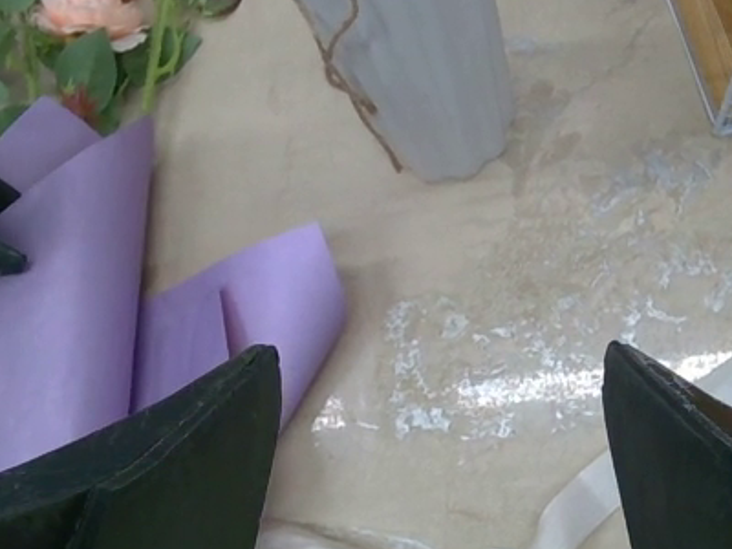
the spot at (123, 165) z distance from camera (cm) ... 42.4
farther from camera (the spot at (44, 8) vs the spot at (670, 429)) ... spot at (44, 8)
the spot at (409, 310) z-depth (cm) ... 40.6
